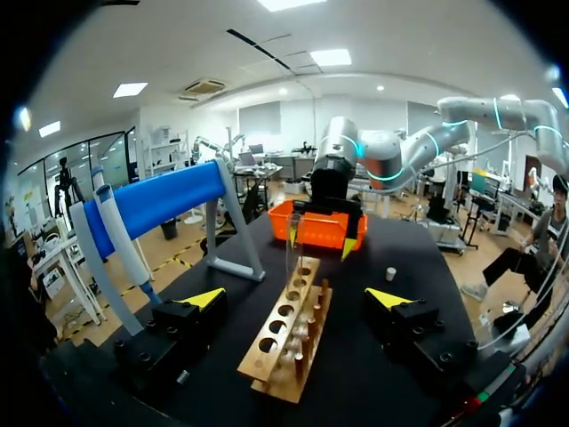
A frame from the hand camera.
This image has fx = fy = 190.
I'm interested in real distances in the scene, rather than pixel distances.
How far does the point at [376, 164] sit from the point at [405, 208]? ~3.28 m
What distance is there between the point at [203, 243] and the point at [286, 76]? ~3.77 m
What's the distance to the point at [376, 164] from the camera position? ~0.40 m
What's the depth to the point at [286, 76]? ~3.06 m
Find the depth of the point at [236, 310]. ~0.33 m
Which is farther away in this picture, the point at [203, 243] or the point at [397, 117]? The point at [397, 117]
